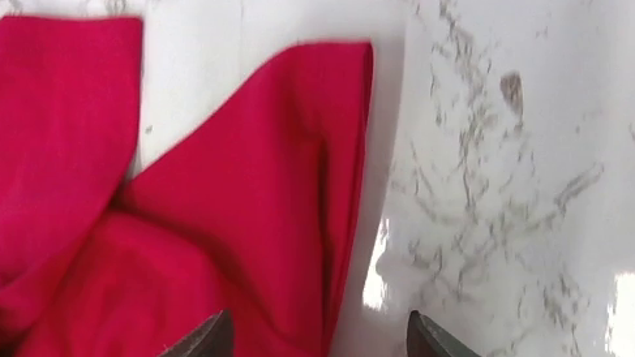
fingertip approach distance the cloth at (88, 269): 8.0 cm
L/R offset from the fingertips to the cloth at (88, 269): 11.6 cm to the left
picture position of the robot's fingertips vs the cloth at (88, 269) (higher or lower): lower
